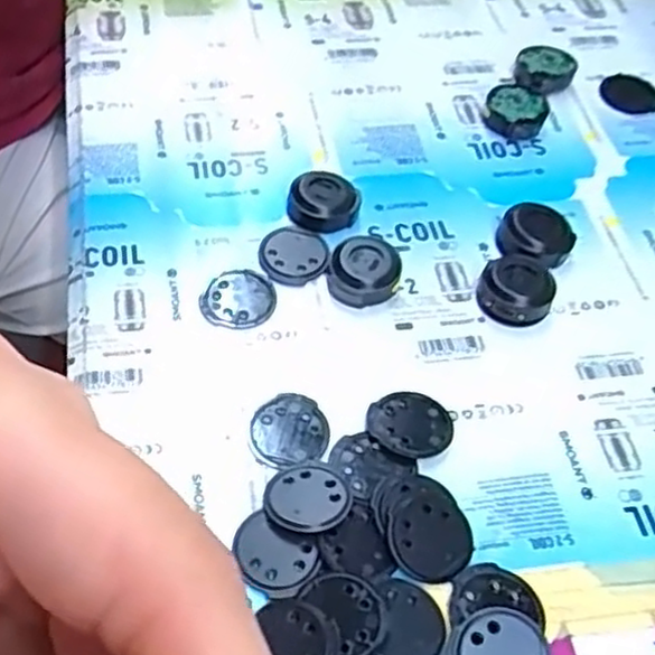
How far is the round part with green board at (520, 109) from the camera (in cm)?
39.3
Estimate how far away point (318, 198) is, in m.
0.347
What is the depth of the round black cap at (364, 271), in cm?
33.2
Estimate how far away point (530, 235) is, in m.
0.339
